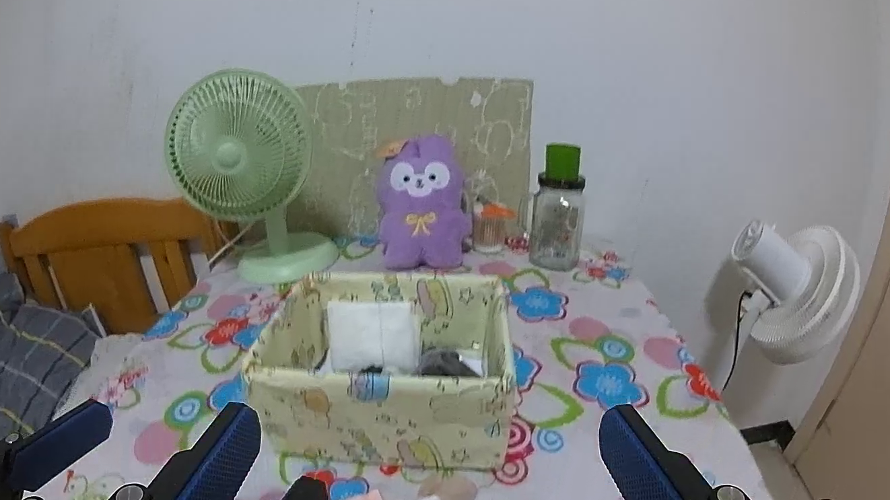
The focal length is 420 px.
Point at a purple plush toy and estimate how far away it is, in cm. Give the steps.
Location: (422, 205)
Edges: (379, 204), (463, 201)
Apparent size = √((463 − 379)² + (204 − 201)²) = 84 px
Actual size ≈ 13.1 cm
Distance from the camera = focal length × actual size ÷ apparent size = 420 × 13.1 ÷ 84 = 65.5 cm
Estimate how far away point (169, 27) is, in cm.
57.3
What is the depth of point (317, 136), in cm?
68.7
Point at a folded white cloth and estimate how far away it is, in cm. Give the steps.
Location: (373, 332)
Edges: (327, 337), (419, 336)
Apparent size = √((419 − 327)² + (337 − 336)²) = 92 px
Actual size ≈ 9.1 cm
Distance from the camera = focal length × actual size ÷ apparent size = 420 × 9.1 ÷ 92 = 41.5 cm
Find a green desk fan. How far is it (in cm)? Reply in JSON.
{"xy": [240, 165], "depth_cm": 48.2}
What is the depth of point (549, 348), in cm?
45.0
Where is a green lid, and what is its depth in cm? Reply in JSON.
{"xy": [563, 161], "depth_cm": 55.2}
